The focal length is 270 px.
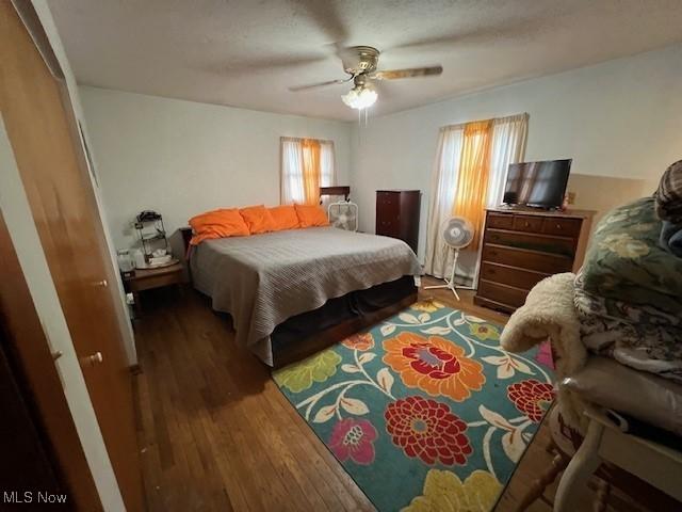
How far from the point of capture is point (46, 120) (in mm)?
895

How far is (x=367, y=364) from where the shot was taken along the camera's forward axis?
203cm

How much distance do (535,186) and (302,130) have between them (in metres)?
3.19

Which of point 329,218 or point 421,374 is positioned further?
point 329,218

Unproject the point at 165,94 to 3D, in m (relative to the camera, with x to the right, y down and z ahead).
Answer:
(-1.94, -1.79, 2.97)

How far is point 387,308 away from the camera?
109 inches

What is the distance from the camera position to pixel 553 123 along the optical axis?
2.65 meters

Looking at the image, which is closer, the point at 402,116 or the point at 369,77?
the point at 369,77

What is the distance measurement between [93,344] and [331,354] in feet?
5.15

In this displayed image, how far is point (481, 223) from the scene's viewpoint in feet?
10.8

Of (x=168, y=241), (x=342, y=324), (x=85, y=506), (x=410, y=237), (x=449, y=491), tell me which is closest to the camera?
(x=85, y=506)

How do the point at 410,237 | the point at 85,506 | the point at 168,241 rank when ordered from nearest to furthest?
the point at 85,506, the point at 168,241, the point at 410,237

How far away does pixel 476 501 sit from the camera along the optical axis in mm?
1159

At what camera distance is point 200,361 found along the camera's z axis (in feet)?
6.84

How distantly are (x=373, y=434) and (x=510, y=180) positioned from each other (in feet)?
8.79

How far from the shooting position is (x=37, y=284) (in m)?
0.46

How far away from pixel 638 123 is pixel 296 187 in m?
3.73

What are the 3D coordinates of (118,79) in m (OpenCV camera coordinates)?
(-2.08, -1.65, 2.51)

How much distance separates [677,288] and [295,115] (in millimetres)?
4329

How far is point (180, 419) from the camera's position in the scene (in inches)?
61.9

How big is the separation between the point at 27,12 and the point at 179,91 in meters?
2.20

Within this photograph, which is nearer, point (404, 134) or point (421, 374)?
point (421, 374)

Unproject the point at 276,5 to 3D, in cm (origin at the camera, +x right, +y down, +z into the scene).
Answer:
(-36, -138, 149)
